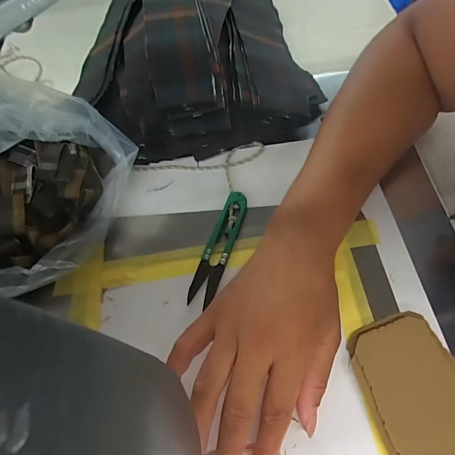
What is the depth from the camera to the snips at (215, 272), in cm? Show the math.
Edge pixels: (234, 191), (187, 305)
True size parallel to the image plane ~ 10.3 cm
Size in pixels = sqrt((234 - 187)**2 + (305 - 191)**2) = 123 px
Focal length ~ 360 px
Depth = focal length * true size / size in pixels = 360 * 10.3 / 123 = 30.1 cm
